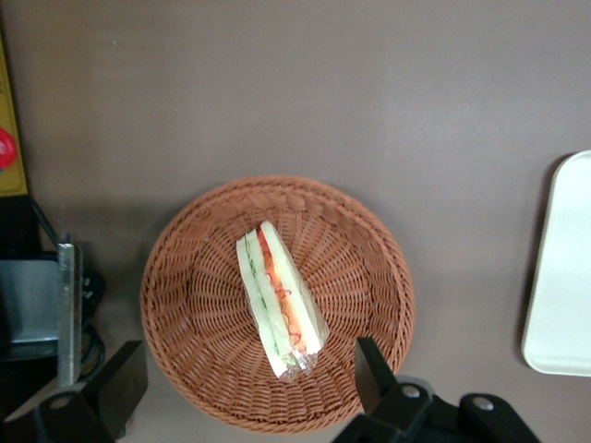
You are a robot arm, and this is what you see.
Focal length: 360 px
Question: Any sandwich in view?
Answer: Yes.

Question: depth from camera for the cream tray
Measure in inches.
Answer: Approx. 16.2 in.

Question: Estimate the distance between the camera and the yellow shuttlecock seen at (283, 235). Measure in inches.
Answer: Yellow shuttlecock not visible.

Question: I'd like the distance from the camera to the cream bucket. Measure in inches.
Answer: No cream bucket in view.

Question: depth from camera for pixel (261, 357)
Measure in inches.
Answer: Approx. 17.1 in.

